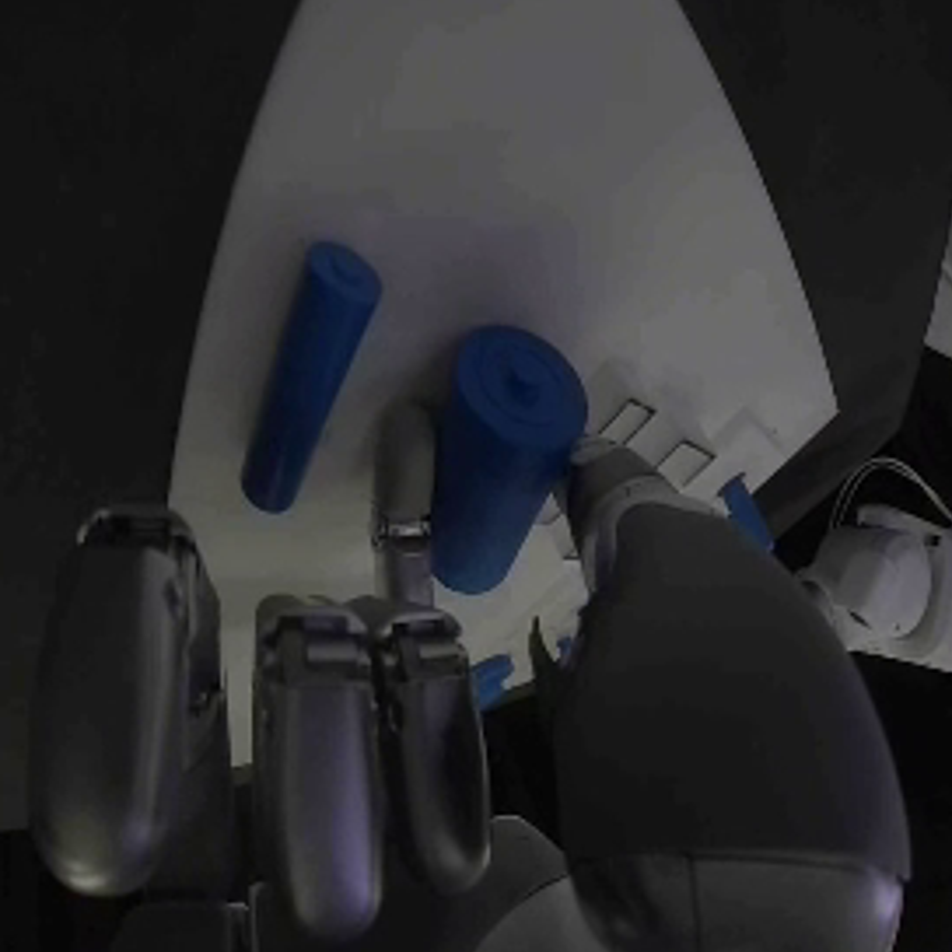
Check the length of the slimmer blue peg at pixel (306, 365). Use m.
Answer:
0.049
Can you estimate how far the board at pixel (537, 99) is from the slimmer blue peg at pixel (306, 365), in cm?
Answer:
5.7
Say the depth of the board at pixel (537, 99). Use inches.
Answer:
2.8
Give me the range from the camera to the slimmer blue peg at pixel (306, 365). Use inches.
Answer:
3.0
